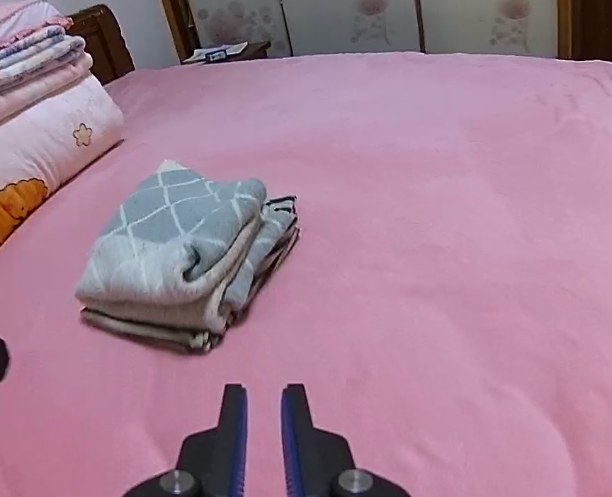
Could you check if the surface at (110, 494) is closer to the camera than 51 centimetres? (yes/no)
Yes.
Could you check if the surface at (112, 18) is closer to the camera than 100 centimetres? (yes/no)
No.
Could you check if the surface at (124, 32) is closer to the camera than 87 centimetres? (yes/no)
No.
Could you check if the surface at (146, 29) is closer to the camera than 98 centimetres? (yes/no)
No.
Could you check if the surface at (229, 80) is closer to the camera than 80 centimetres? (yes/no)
No.
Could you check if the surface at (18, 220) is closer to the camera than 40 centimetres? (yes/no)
No.
